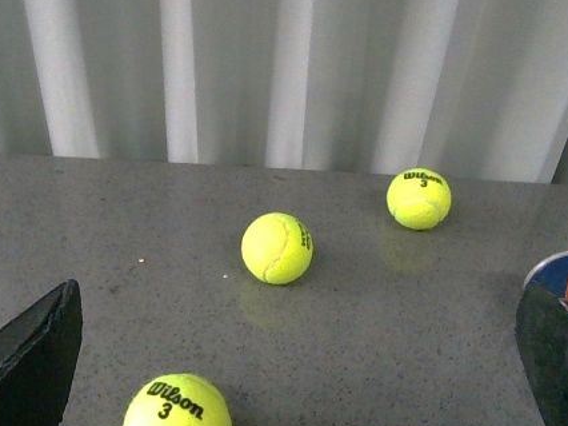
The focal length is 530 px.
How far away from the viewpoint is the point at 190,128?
26.34 inches

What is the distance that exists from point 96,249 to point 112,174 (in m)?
0.16

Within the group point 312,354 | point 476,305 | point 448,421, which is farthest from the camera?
point 476,305

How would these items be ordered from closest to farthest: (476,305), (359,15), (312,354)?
(312,354)
(476,305)
(359,15)

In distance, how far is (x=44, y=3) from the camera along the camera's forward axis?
565 millimetres

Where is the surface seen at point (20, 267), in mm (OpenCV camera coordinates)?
(-252, 53, 494)

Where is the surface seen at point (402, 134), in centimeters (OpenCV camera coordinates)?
(15.0, -10.1, 69.0)

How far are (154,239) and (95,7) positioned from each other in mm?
279

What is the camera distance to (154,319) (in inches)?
18.03

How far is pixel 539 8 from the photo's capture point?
24.39 inches

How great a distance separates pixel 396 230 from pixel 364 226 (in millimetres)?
36

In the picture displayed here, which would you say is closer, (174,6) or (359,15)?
(174,6)

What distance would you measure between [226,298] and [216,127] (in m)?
0.27

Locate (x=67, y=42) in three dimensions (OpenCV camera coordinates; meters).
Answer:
(-0.251, -0.198, 0.593)

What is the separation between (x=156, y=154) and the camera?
71.7 centimetres

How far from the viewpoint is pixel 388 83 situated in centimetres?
66.3

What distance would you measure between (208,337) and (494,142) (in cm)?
48.5

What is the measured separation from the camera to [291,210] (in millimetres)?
629

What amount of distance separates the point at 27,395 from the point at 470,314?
1.582ft

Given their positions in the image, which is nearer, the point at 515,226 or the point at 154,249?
the point at 154,249

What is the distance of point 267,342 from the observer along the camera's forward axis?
0.45 meters

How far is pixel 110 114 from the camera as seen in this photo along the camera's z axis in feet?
2.21

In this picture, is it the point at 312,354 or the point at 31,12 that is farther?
the point at 31,12
